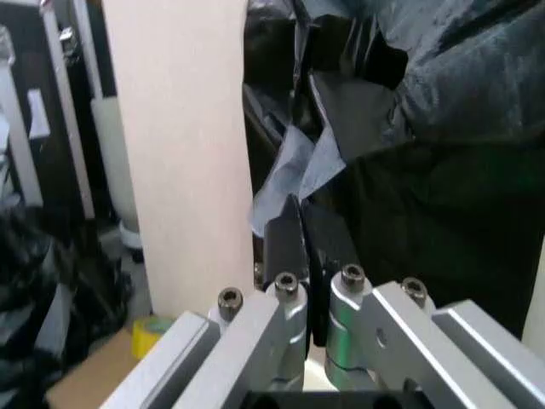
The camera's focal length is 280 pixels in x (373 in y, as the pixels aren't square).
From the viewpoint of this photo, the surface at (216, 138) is 0.529 metres away.
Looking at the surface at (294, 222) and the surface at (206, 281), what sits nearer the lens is the surface at (294, 222).
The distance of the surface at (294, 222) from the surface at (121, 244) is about 1.297 metres.
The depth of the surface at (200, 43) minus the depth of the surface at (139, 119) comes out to -0.137 metres.
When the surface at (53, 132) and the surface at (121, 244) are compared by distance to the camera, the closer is the surface at (53, 132).
